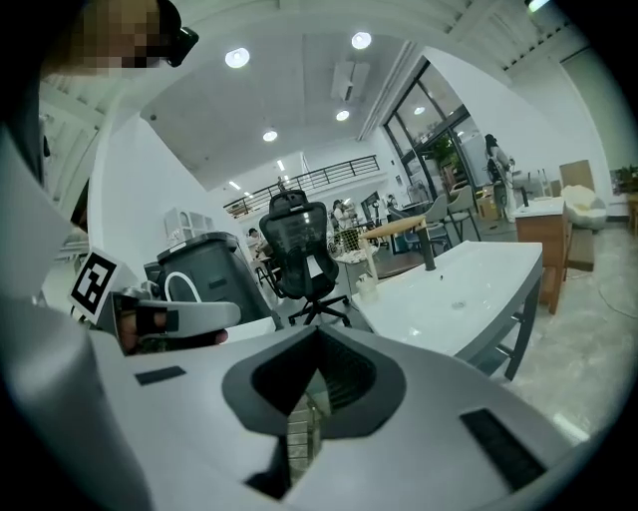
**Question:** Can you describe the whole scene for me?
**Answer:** This is a wide fisheye view of a bright, white-walled indoor space with a high ceiling, a railing along an upper level and tall dark-framed windows. A white-topped table, various chairs and a wooden cabinet stand around the room, with a few people in the background. Part of a pale gripper fills the foreground, and a person leans in at the upper left with their face blurred out.

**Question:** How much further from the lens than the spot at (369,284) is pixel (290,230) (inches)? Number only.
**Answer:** 21

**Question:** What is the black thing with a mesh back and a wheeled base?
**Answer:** An office chair.

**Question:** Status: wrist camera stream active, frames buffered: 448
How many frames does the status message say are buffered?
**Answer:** The status message says 448 frames are buffered.

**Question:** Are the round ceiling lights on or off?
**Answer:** They are on.

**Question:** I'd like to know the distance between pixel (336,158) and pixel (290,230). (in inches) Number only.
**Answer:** 230

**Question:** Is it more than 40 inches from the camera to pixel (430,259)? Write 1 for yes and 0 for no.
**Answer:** 0

